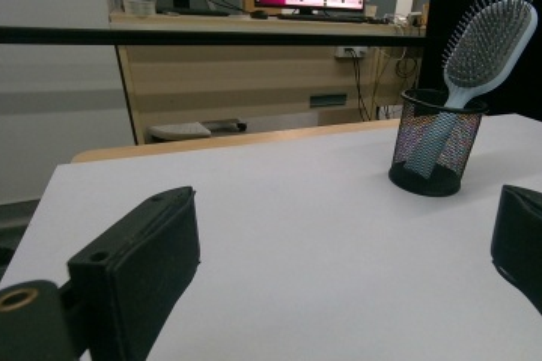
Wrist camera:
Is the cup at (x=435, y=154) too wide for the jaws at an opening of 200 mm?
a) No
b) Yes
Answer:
a) No
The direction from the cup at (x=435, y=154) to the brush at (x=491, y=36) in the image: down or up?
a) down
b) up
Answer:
b) up
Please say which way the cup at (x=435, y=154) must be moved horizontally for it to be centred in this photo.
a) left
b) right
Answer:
a) left
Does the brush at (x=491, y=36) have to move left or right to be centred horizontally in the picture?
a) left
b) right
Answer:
a) left
